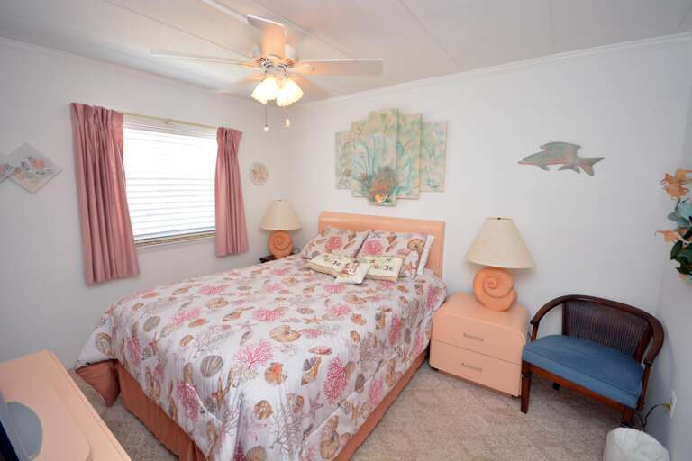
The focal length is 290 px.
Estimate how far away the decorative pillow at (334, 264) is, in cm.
294.2
